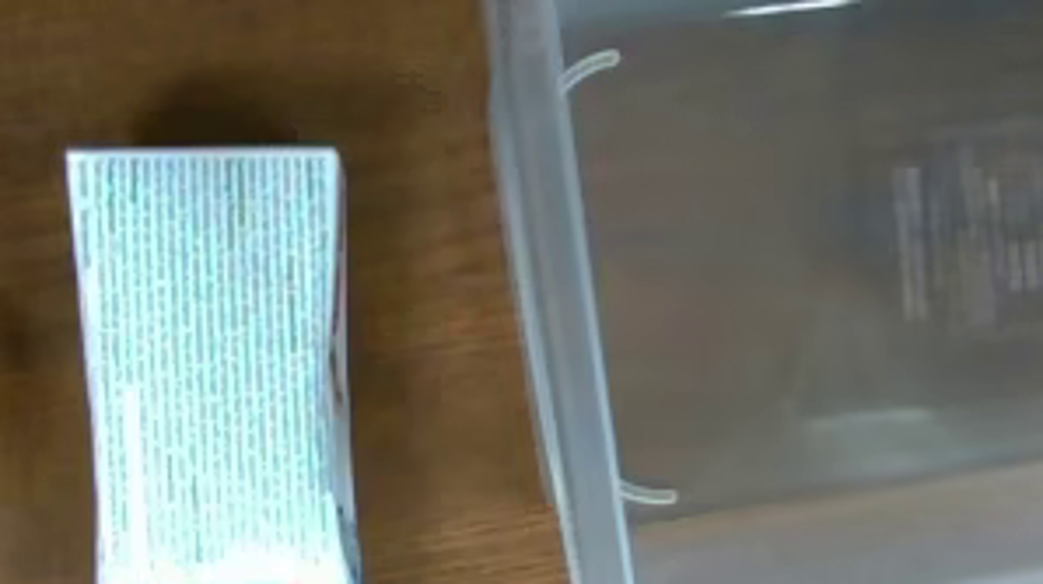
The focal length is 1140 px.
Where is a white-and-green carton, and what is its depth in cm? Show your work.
Pixel: (208, 229)
Endpoints: (94, 467), (349, 453)
Size in pixels = √((349 - 94)² + (467 - 453)²) = 255 px
True size ≈ 4.7 cm
Distance = focal length × true size / size in pixels = 1140 × 4.7 / 255 = 21.0 cm
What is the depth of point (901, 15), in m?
0.272
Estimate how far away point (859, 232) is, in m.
0.269
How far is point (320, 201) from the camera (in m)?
0.219
